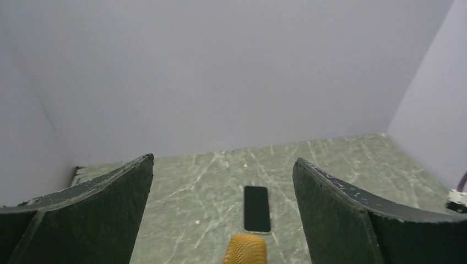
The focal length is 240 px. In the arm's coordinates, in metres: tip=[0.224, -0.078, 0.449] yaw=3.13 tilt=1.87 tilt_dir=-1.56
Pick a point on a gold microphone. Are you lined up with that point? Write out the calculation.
Gold microphone: pixel (247, 252)
Where the gripper would land if lowered straight down: below the image
Error right in the image ≈ 0.030 m
Error up in the image ≈ 0.016 m
Image right, in the arm's axes = (cos(yaw), sin(yaw)) = (cos(3.13), sin(3.13)) = (-1.000, 0.012)
Image up, in the arm's axes = (-sin(yaw), cos(yaw)) = (-0.012, -1.000)
Move = error right · image right + error up · image up = 0.030 · (-1.000, 0.012) + 0.016 · (-0.012, -1.000) = (-0.030, -0.016) m
New position = tip + move = (0.224, -0.078) + (-0.030, -0.016) = (0.194, -0.094) m
Distance to move = √((-0.030)² + (-0.016)²) = 0.034 m
Lined up (within 0.02 m)? 0.034 ≥ 0.02, so no
